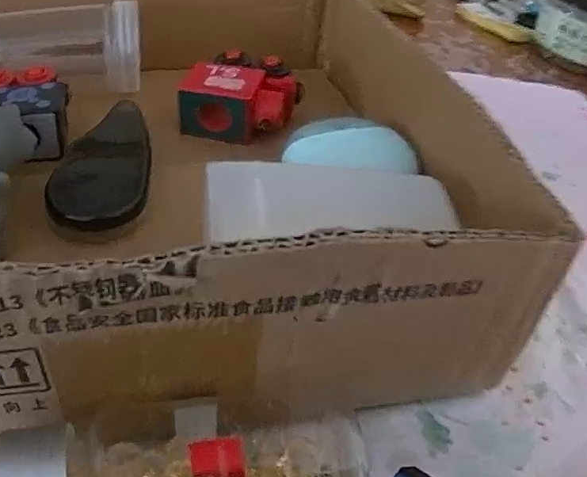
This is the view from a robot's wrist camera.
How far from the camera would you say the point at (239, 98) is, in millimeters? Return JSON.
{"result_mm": 260}

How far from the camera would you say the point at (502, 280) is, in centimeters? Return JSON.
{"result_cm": 15.6}

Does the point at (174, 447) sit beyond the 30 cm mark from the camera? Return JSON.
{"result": false}

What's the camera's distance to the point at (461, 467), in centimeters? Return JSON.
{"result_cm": 18.1}

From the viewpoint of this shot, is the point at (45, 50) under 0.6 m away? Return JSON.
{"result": true}

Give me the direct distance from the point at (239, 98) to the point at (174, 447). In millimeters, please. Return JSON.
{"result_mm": 177}

